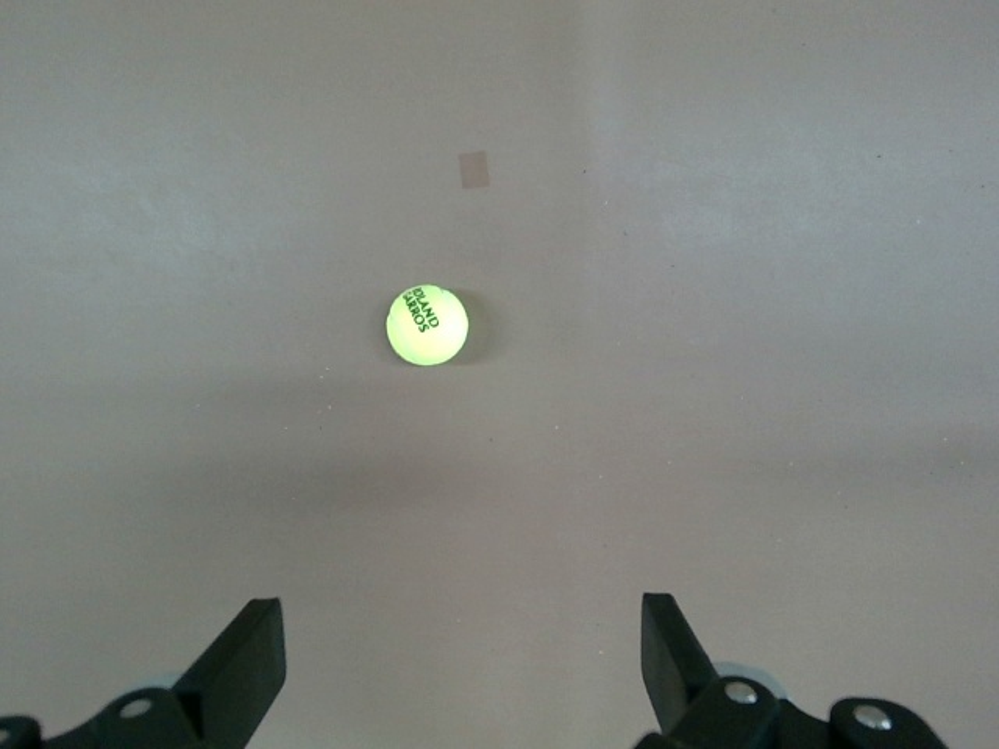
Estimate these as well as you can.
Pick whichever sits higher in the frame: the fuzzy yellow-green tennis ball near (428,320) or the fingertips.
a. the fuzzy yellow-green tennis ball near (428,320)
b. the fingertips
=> a
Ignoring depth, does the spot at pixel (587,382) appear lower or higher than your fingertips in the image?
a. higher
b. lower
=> a
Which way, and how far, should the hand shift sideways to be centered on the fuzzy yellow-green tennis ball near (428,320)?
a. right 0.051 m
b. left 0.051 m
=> b
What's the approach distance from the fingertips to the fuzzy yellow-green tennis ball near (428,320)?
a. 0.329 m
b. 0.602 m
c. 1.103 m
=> a
